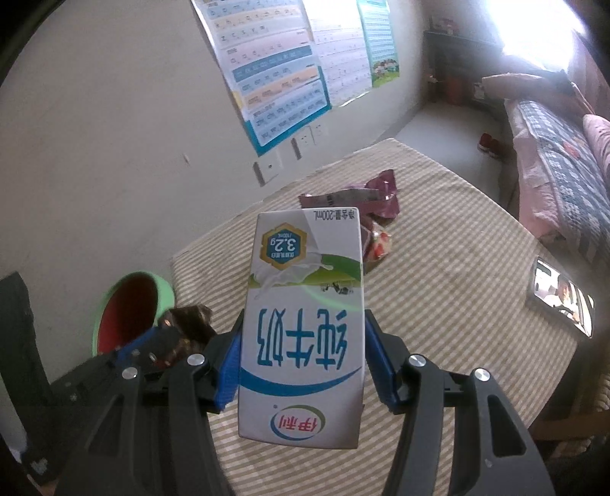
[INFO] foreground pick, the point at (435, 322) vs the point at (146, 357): the point at (146, 357)
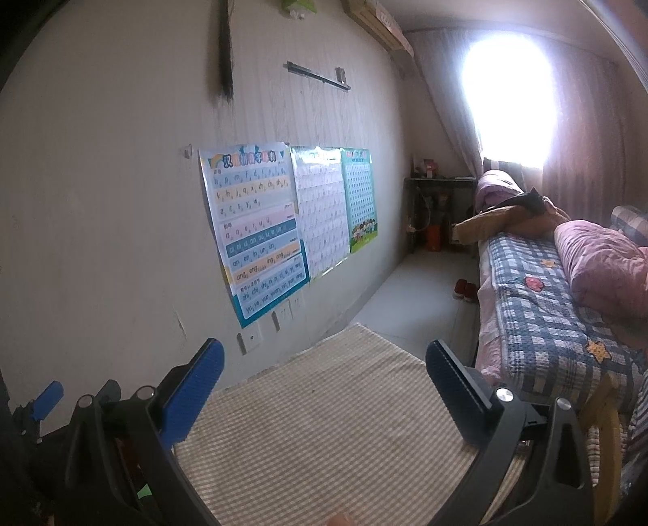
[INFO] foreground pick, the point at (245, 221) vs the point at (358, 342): the point at (358, 342)
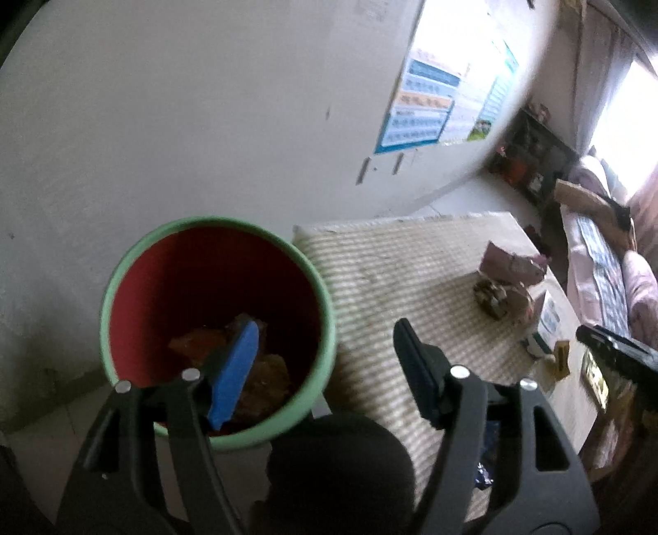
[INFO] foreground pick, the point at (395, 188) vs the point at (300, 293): the point at (300, 293)
